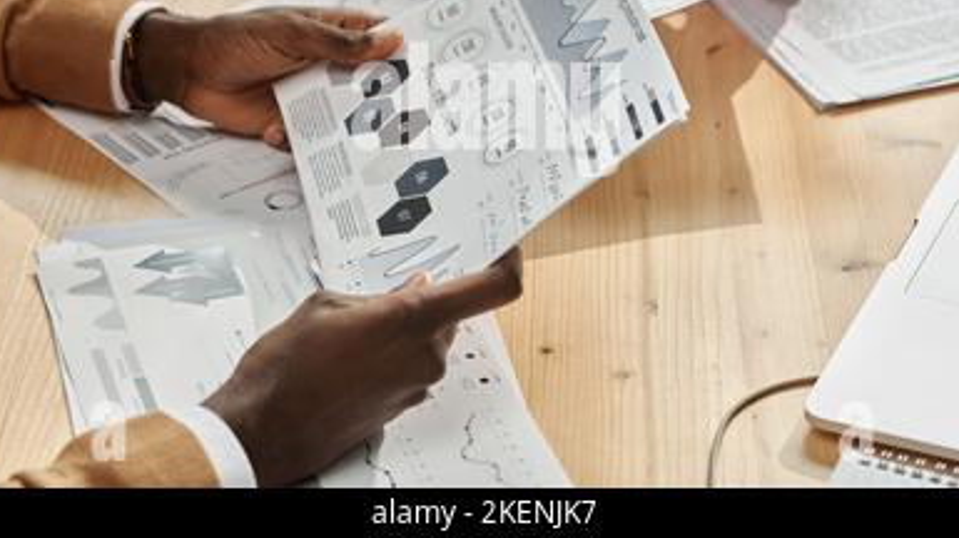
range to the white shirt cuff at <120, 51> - 2152 millimetres
